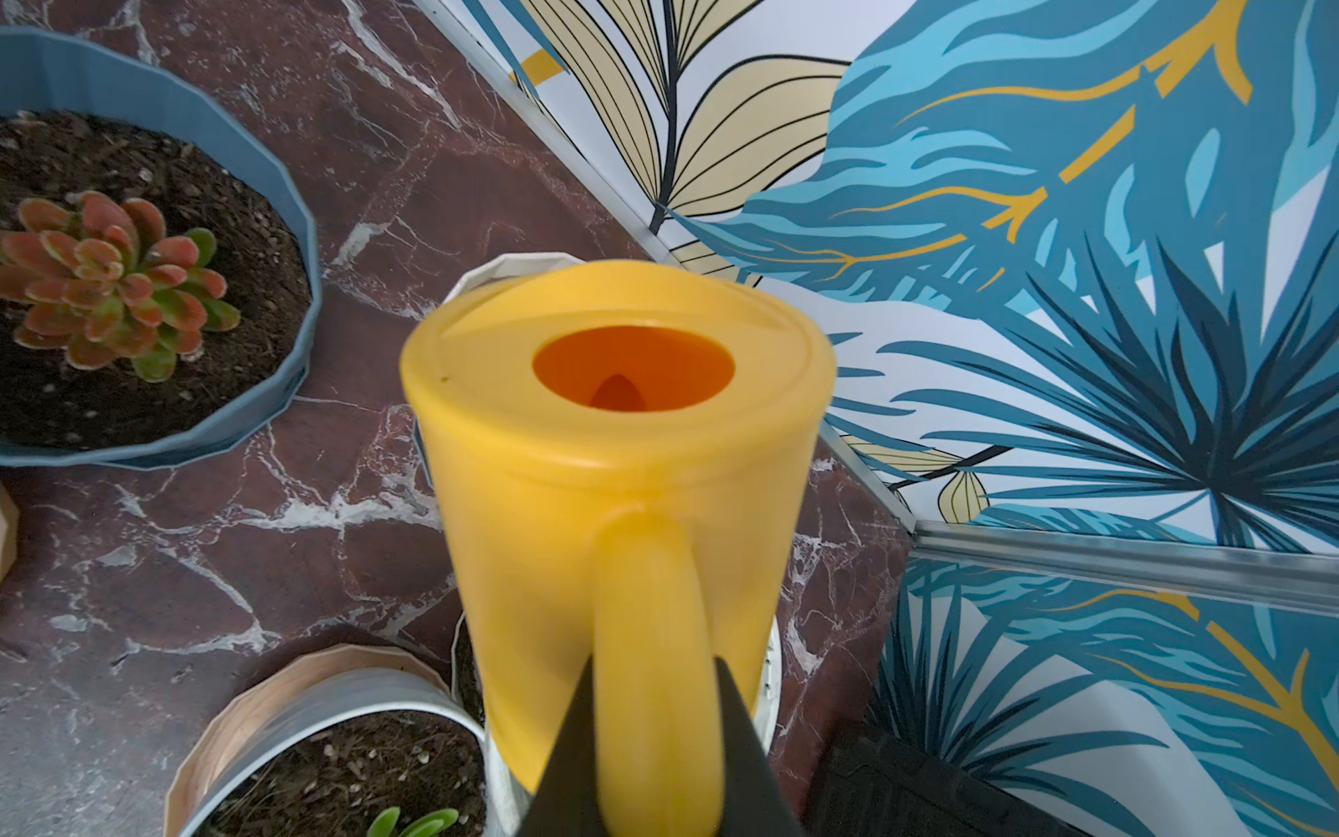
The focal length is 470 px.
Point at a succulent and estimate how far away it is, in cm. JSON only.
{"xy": [123, 291], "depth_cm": 17.0}
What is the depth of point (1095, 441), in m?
0.41
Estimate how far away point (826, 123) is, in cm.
30.7
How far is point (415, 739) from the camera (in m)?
0.07
